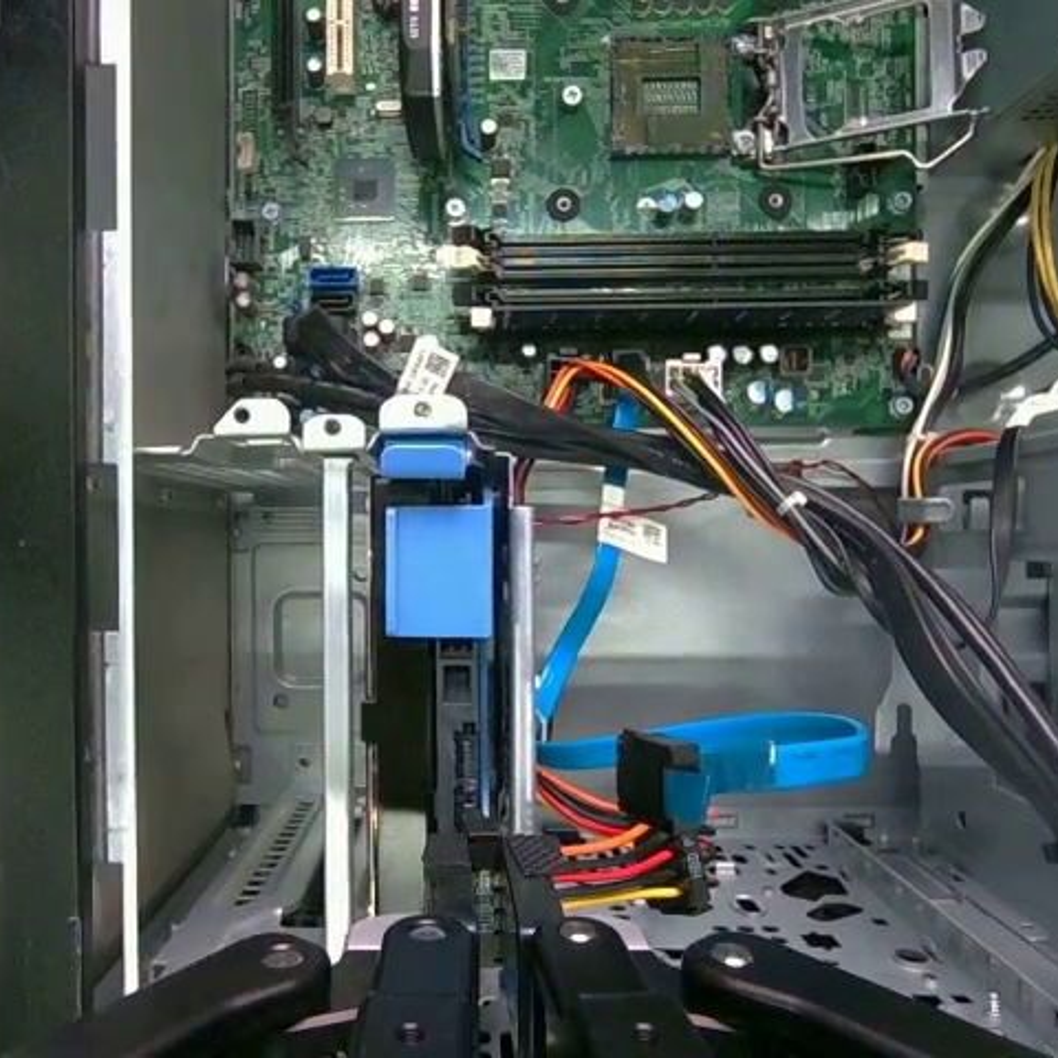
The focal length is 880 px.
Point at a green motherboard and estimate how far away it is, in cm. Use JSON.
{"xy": [591, 164], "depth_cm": 31.3}
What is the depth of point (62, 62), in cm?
16.0
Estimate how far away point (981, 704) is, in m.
0.204
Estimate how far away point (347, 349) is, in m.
0.254
